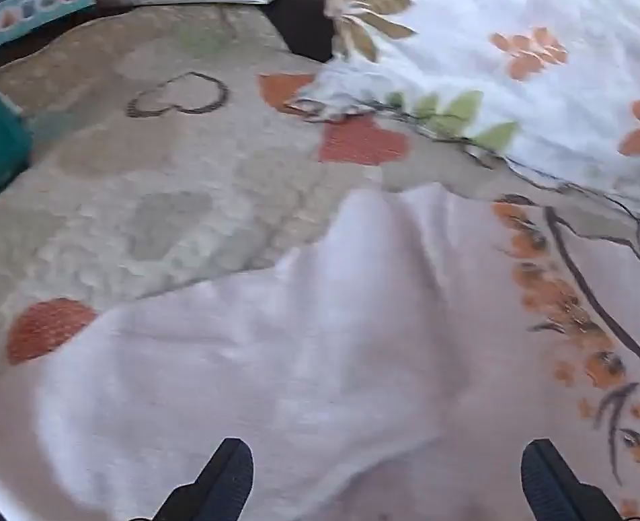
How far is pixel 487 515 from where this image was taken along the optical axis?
15.5 centimetres

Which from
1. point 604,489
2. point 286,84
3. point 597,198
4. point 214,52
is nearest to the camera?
point 604,489

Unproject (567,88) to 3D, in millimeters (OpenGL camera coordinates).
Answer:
(233, 184, -334)

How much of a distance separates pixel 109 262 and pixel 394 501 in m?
0.213

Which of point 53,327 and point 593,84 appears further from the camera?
point 593,84

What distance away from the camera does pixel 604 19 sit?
0.297 m

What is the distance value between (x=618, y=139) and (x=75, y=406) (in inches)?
19.64

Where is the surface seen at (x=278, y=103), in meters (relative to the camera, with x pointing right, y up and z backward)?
(-0.046, 0.162, -0.406)

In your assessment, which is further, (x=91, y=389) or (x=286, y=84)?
(x=286, y=84)

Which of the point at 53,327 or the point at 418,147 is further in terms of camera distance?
the point at 418,147

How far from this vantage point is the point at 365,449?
18.0 centimetres

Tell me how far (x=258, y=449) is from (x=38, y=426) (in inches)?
4.52

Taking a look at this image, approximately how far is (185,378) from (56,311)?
0.095 m

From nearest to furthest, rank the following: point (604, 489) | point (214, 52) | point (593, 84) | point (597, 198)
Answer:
point (604, 489) < point (593, 84) < point (597, 198) < point (214, 52)

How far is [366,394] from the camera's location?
203 mm

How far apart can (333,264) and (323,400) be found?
9.8 centimetres

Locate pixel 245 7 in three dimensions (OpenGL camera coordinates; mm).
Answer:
(-124, 379, -529)

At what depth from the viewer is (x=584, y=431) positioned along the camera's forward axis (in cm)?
19.1

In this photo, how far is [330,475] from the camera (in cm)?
16.7

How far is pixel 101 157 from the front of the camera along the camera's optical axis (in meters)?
0.312

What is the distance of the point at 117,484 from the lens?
14.7cm

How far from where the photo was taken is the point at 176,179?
11.93 inches

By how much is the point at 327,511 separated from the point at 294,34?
580 millimetres
